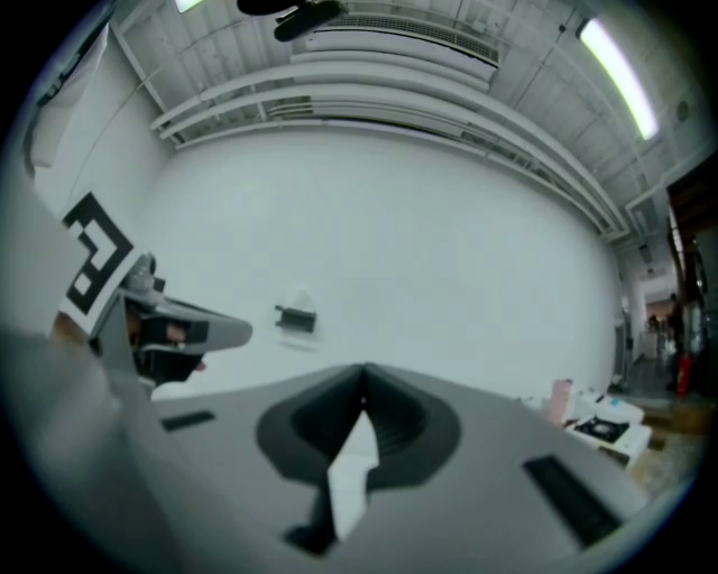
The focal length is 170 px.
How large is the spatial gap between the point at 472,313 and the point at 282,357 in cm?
100.1

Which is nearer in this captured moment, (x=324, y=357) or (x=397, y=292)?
(x=324, y=357)

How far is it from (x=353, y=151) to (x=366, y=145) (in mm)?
131

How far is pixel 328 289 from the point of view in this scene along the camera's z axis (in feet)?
2.646

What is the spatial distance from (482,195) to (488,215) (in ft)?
0.608

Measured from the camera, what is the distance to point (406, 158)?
105.2 centimetres

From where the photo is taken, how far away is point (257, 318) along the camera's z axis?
0.756m

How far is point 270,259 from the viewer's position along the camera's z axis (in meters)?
0.830

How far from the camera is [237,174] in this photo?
97.5 centimetres

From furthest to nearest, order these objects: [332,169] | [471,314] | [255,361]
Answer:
1. [332,169]
2. [471,314]
3. [255,361]

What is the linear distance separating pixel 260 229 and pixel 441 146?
1535 millimetres

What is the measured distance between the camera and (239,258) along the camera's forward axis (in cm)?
82.4

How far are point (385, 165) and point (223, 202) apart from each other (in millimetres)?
1151

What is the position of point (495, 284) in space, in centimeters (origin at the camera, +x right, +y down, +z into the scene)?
(78.8, 1.6, 85.5)

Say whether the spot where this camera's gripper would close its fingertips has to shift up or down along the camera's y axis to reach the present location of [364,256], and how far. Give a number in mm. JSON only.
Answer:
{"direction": "up", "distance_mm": 183}

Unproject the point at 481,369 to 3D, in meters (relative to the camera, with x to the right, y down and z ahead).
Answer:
(0.642, 0.476, 0.740)

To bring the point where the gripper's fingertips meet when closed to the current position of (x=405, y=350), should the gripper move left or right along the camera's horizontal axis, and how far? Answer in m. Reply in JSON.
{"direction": "right", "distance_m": 0.209}

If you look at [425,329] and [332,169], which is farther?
[332,169]

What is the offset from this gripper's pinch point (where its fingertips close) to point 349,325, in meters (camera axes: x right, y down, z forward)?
(-0.056, 0.154, 0.665)

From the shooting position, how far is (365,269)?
838 mm

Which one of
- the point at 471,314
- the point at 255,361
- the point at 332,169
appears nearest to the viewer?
the point at 255,361

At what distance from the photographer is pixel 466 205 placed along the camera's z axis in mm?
976

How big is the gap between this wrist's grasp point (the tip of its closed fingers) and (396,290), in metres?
0.734

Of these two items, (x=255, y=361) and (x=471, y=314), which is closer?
(x=255, y=361)

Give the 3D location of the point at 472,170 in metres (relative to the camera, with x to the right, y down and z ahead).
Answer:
(0.889, -0.896, 1.077)

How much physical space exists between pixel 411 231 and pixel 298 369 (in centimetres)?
91.7

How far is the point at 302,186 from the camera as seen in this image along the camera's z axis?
0.949 metres
